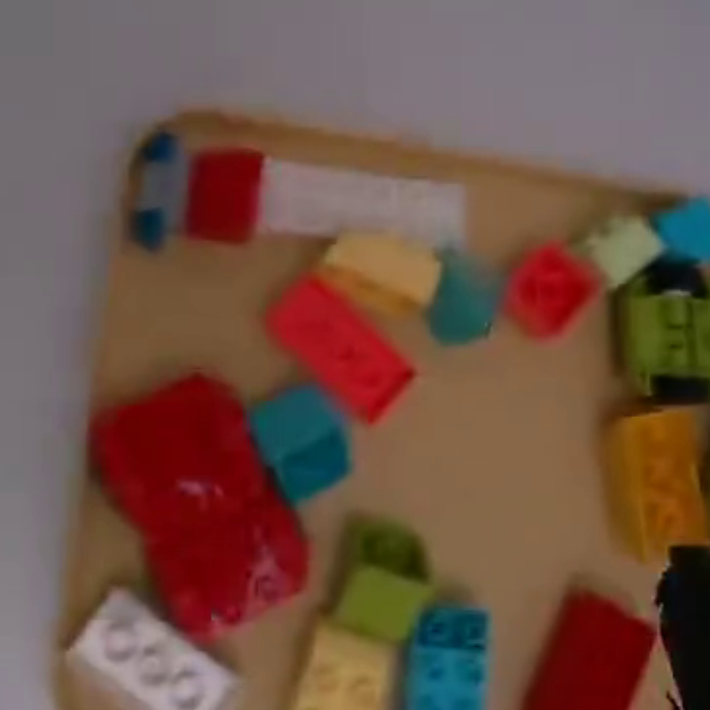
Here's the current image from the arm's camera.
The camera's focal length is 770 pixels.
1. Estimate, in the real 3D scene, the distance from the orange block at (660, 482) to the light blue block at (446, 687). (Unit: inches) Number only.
5.1
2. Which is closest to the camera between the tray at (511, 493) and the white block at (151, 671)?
white block
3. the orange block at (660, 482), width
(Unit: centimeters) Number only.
4.0
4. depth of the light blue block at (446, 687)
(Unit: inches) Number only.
12.0
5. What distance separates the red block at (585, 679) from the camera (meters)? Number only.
0.312
